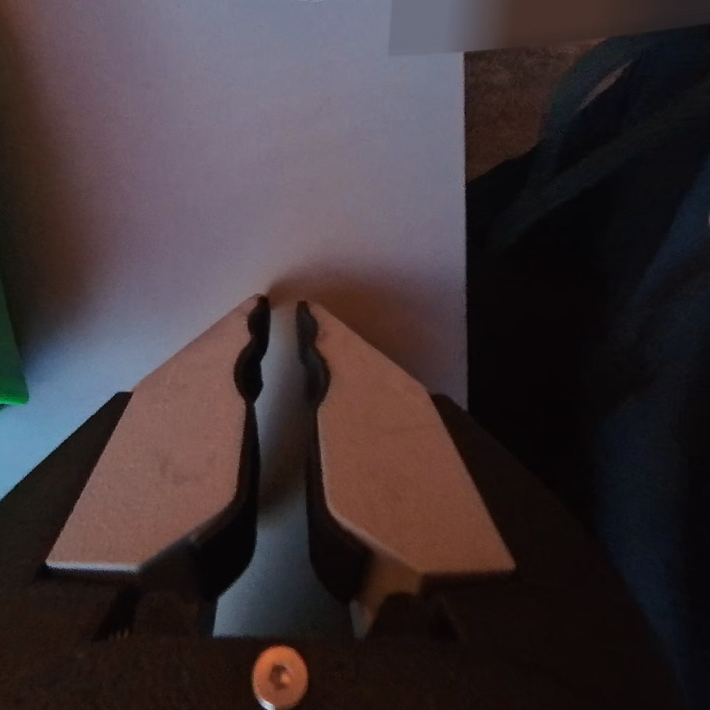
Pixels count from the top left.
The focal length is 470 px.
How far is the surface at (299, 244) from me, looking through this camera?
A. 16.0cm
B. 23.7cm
A.
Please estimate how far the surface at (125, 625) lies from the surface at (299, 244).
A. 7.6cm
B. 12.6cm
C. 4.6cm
B.
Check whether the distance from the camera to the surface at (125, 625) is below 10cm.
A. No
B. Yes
B.
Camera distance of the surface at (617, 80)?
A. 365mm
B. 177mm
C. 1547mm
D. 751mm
B.
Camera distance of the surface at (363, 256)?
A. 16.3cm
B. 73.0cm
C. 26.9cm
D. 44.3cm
A.
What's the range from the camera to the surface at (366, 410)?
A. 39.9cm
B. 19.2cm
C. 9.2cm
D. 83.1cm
C.
